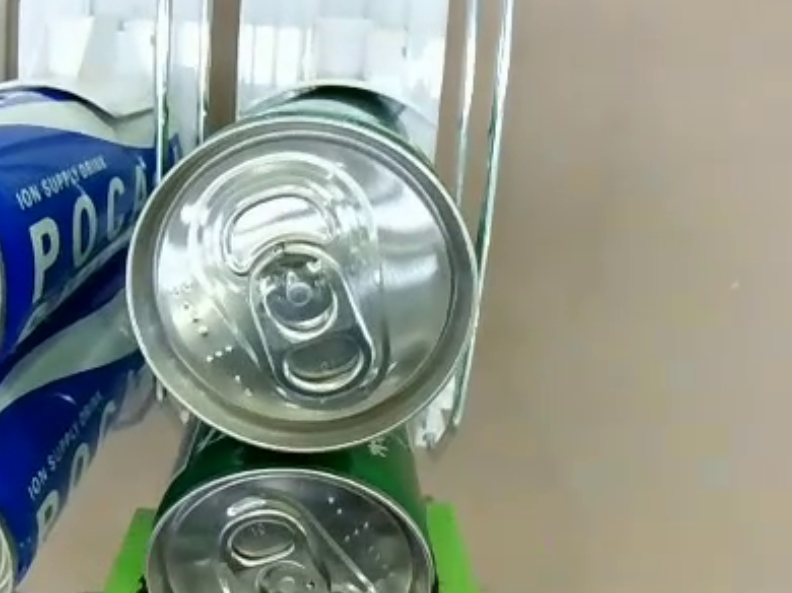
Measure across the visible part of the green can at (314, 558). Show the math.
True size ~ 4.5 cm
Edges: (149, 551), (431, 563)
Apparent size = sqrt((431 - 149)**2 + (563 - 551)**2) = 282 px
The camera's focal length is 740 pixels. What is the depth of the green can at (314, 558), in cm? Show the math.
Distance from the camera = focal length * true size / apparent size = 740 * 4.5 / 282 = 11.8 cm
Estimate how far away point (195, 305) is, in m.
0.109
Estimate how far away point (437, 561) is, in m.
0.118
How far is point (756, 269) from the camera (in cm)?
24.0
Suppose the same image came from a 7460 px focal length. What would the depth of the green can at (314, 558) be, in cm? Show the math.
Distance from the camera = focal length * true size / apparent size = 7460 * 4.5 / 282 = 119.0 cm
